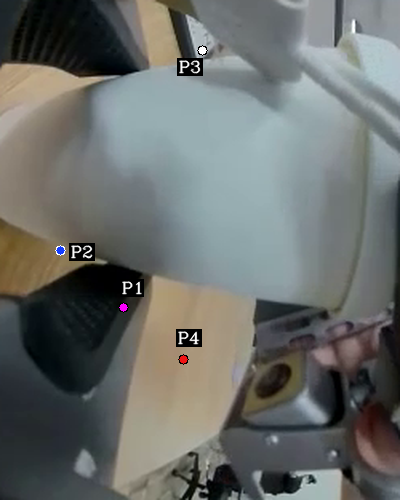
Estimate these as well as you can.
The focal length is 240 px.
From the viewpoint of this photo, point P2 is 17.8 cm away.
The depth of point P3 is 27.1 cm.
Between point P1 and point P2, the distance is 14.2 cm.
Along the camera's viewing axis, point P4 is 40.0 cm out.
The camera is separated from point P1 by 6.4 cm.
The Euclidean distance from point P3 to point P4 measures 47.4 cm.
